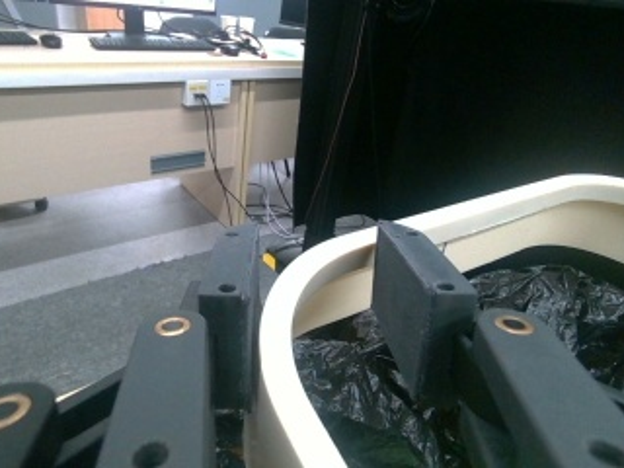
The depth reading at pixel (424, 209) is 1.50 m.
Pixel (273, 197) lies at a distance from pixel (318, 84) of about 0.80 m.
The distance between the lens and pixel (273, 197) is 2.10 m.
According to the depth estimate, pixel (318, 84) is 1.39 m from the camera.
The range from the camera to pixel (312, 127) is 1.47 m.
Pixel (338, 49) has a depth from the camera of 1.35 m.
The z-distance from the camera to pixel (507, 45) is 1.14 m.
